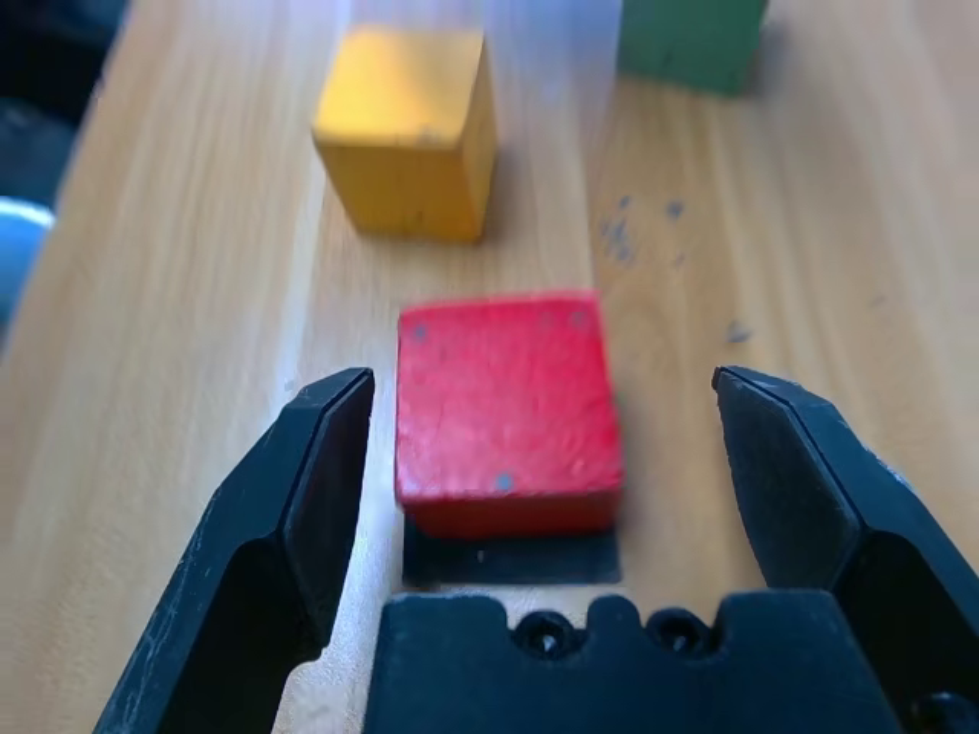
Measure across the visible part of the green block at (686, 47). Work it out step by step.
Physical size ≈ 3.9 cm
Edges: (618, 47), (756, 47)
Size in pixels = 756 − 618 = 138 px
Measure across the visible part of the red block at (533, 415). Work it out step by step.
Physical size ≈ 3.9 cm
Edges: (396, 428), (614, 408)
Size in pixels = √((614 − 396)² + (428 − 408)²) = 219 px
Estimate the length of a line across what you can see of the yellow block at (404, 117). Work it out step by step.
Physical size ≈ 5.2 cm
Edges: (399, 235), (409, 30)
Size in pixels = √((409 − 399)² + (235 − 30)²) = 205 px
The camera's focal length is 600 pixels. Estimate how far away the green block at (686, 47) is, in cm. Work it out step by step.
Depth = focal length × physical size ÷ size in pixels = 600 × 3.9 ÷ 138 = 17.0 cm
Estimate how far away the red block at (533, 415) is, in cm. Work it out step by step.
Depth = focal length × physical size ÷ size in pixels = 600 × 3.9 ÷ 219 = 10.7 cm
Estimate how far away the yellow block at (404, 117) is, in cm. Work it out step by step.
Depth = focal length × physical size ÷ size in pixels = 600 × 5.2 ÷ 205 = 15.2 cm
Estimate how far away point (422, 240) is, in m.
0.174
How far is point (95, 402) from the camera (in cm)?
16.2
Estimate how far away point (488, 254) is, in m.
0.170
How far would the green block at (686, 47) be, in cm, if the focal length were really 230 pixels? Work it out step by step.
Depth = focal length × physical size ÷ size in pixels = 230 × 3.9 ÷ 138 = 6.5 cm
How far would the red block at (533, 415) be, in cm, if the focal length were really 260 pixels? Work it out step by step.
Depth = focal length × physical size ÷ size in pixels = 260 × 3.9 ÷ 219 = 4.6 cm
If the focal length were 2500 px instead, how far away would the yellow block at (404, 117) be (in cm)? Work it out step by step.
Depth = focal length × physical size ÷ size in pixels = 2500 × 5.2 ÷ 205 = 63.4 cm
